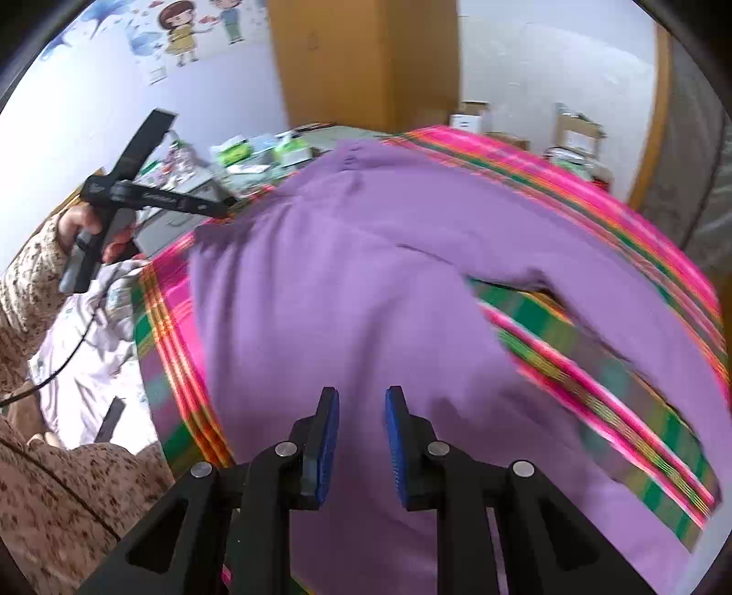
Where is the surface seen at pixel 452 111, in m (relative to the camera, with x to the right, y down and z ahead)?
(0.462, -1.059, 1.101)

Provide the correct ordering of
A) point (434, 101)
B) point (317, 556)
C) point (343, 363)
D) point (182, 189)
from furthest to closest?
1. point (434, 101)
2. point (182, 189)
3. point (343, 363)
4. point (317, 556)

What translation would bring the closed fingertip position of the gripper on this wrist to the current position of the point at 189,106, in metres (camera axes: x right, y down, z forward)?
(-0.885, -1.113, 0.778)

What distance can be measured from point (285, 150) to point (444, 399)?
0.880 m

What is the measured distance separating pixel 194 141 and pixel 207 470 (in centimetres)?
161.9

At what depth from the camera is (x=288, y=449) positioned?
7.6 centimetres

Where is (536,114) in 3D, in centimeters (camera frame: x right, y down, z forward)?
(77.8, -90.9, 81.6)

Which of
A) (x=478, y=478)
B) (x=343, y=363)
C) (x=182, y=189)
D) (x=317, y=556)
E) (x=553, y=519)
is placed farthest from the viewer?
(x=182, y=189)

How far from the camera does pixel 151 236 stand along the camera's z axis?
0.833 meters

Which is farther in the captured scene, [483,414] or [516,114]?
[516,114]

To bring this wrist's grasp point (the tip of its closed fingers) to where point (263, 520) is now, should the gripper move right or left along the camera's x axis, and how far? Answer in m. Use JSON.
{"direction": "left", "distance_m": 0.024}

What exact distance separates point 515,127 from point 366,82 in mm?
718

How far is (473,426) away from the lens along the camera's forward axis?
148 millimetres

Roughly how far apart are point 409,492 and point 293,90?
1.637 m

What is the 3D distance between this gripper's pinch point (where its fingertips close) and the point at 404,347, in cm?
6.4

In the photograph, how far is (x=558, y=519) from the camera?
4.4 centimetres

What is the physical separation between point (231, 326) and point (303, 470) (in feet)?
0.475

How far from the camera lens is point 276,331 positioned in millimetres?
192

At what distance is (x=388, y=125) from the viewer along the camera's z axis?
0.930m

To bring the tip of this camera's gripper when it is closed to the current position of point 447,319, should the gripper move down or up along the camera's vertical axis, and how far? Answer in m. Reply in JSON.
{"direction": "up", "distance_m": 0.035}

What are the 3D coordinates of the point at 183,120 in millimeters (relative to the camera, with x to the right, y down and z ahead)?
(-913, -1008, 937)

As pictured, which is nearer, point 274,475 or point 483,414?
point 274,475

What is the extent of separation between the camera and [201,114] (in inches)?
38.71

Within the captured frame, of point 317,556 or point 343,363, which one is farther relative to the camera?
point 343,363

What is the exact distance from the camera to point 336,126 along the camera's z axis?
1073 millimetres

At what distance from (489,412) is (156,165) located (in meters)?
1.509

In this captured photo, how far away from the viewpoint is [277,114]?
50.67 inches
